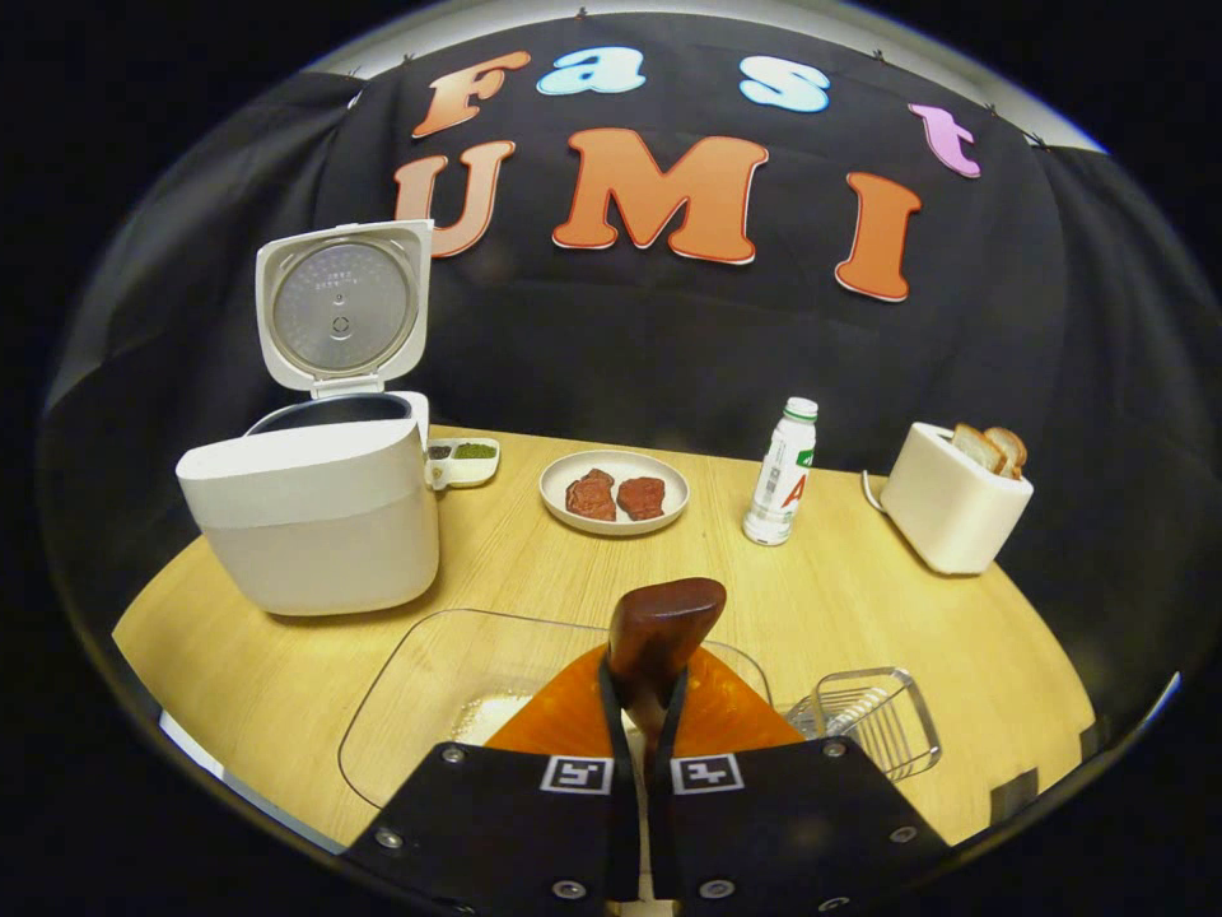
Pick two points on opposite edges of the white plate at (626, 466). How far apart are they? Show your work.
Real size: about 20.8 cm
Edges: (541, 492), (689, 492)
Apparent size = 689 - 541 = 148 px
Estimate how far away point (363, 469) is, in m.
0.235
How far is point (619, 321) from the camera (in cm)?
69.2
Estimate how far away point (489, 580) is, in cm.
39.0
